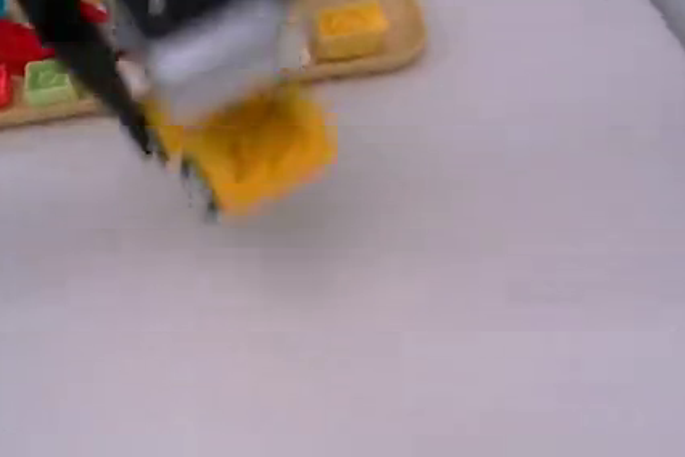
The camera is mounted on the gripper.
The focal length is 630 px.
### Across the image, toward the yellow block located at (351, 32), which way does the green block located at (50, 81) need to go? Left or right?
right

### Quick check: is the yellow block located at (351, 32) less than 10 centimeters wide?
yes

